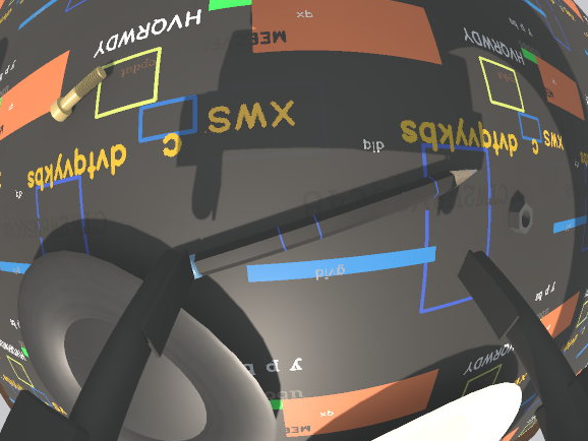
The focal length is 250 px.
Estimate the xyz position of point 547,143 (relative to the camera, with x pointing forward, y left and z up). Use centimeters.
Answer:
(10.4, -18.1, 5.3)

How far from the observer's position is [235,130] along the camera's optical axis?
0.308 feet

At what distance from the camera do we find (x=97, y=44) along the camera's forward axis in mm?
82

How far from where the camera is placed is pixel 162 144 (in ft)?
0.303

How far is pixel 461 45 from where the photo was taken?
0.093 meters

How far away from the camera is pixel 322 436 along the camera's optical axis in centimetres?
11.6

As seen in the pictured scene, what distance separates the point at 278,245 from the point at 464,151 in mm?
101

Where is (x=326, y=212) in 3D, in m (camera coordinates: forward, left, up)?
(0.094, -0.012, 0.003)

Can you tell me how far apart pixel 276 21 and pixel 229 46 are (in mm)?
25

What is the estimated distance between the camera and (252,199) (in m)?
0.097

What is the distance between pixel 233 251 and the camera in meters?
0.090

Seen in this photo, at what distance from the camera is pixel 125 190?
0.094 meters

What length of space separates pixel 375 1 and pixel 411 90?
0.183 ft

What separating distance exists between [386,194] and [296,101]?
0.052 metres

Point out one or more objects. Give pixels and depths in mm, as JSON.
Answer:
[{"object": "pencil", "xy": [326, 223], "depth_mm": 91}, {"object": "bolt", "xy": [65, 104], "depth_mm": 77}, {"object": "plate", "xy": [176, 391], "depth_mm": 103}, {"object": "nut", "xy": [517, 217], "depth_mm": 99}]
